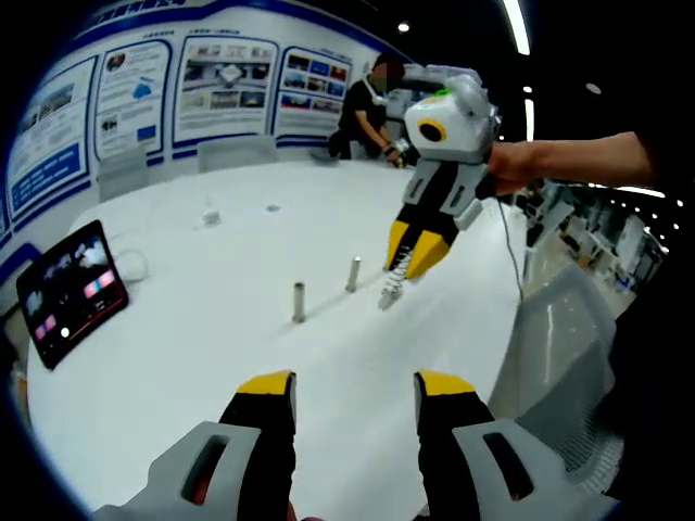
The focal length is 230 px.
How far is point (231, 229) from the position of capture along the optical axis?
1.447 ft

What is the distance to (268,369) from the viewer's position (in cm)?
21.7

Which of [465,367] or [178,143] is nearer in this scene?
[465,367]

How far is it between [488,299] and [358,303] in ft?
0.858

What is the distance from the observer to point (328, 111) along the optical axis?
2238 mm

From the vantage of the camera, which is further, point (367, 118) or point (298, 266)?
point (367, 118)

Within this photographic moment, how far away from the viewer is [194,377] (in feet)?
0.597

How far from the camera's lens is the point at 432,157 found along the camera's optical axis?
0.208 metres

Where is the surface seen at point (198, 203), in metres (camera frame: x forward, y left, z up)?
(0.534, 0.435, 0.178)

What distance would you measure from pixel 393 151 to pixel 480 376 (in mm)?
1467

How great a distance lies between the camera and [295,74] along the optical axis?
5.498 ft

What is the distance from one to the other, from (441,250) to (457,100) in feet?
0.440

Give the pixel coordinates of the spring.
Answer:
[395, 274]

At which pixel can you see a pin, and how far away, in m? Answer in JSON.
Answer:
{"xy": [352, 274], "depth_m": 0.329}

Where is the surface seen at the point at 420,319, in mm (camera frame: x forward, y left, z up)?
(319, -101, -78)

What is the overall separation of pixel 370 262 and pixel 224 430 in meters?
0.384

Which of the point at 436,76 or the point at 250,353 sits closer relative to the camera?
the point at 250,353

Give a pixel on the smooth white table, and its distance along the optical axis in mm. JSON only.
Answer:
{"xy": [217, 347], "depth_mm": 221}

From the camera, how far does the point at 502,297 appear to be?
0.397m

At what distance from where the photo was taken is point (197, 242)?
0.380 meters
